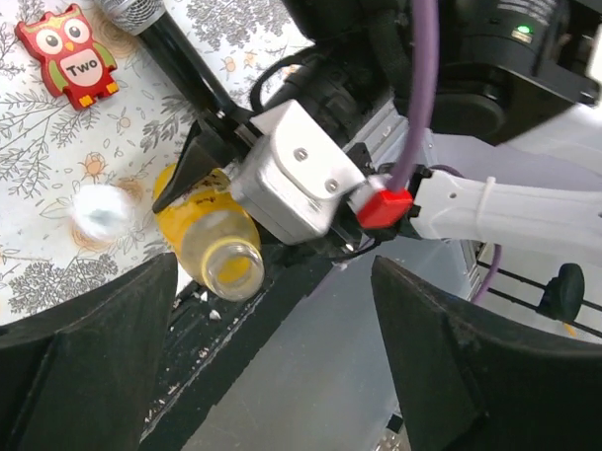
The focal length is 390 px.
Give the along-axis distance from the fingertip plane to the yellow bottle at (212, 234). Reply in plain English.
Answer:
Looking down the gripper's axis, the fingertips are behind the yellow bottle at (212, 234) by 4.1 cm.
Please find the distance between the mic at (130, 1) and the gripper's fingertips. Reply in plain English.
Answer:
From the fingertips, the distance to the mic at (130, 1) comes to 26.1 cm.
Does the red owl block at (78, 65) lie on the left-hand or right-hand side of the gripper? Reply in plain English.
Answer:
Horizontally, the red owl block at (78, 65) is offset from the gripper to the left.
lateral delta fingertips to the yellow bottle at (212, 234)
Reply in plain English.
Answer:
The left/right displacement of the yellow bottle at (212, 234) relative to the tool tip is 3.3 cm left.
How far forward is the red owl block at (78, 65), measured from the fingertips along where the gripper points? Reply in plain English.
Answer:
In the pointing direction, the distance still to close between the jaws and the red owl block at (78, 65) is 20.1 cm.
